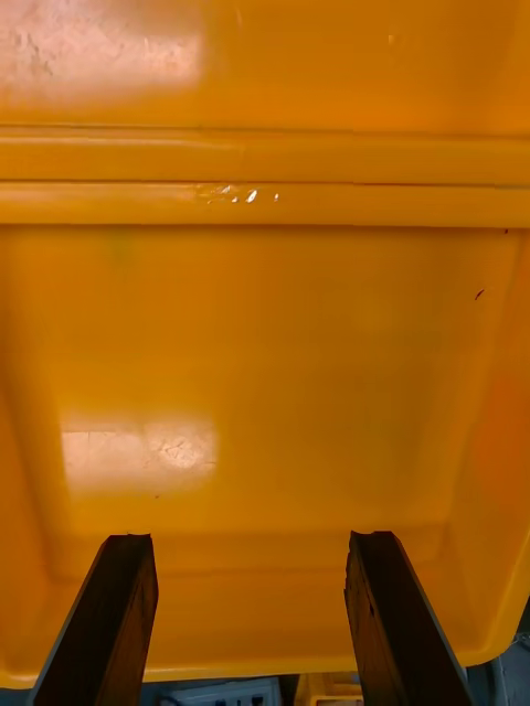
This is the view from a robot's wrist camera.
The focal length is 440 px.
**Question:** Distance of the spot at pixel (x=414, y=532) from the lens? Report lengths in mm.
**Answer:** 324 mm

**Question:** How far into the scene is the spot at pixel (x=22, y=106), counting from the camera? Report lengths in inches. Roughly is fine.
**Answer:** 8 in

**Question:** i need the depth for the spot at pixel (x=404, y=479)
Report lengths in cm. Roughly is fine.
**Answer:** 30 cm

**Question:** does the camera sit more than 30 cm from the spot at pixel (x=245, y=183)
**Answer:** No

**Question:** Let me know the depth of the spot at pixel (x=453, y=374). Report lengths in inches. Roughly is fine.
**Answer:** 11 in

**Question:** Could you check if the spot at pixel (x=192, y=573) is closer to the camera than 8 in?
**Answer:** No

